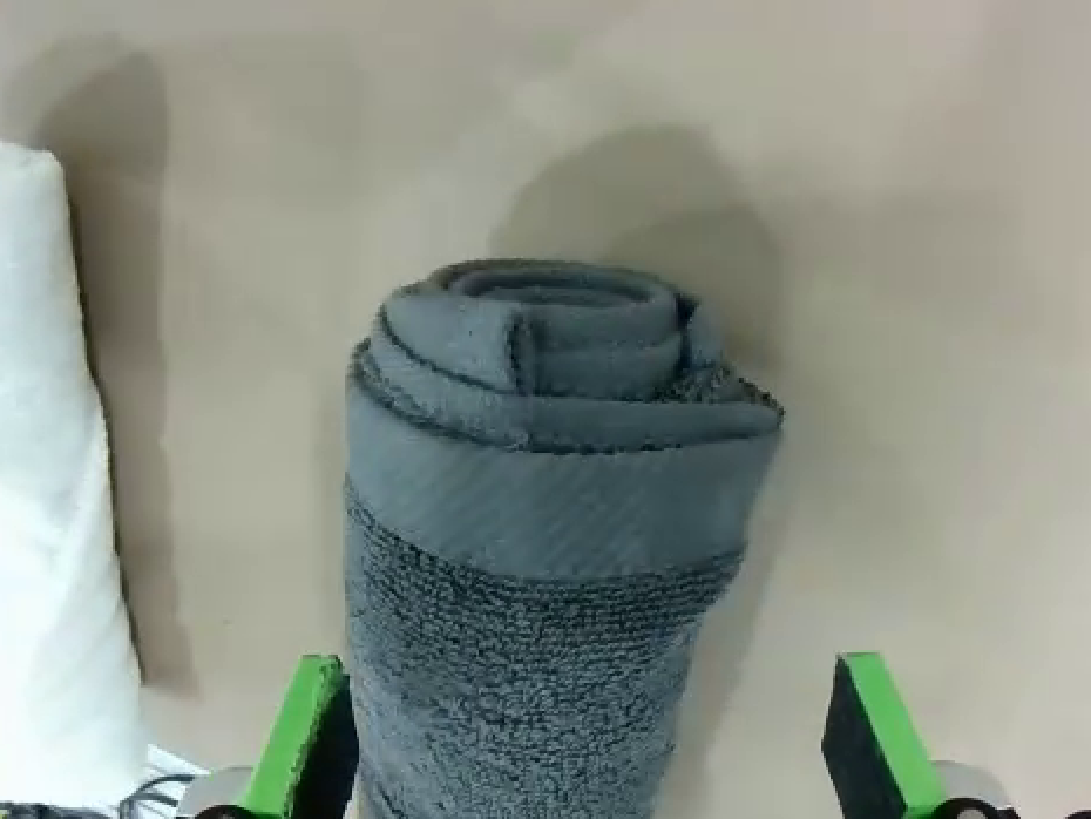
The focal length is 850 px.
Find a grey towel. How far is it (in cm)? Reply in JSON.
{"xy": [557, 442], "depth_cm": 12.8}
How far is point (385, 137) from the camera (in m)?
0.18
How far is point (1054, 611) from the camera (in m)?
0.19
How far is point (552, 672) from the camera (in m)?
0.14
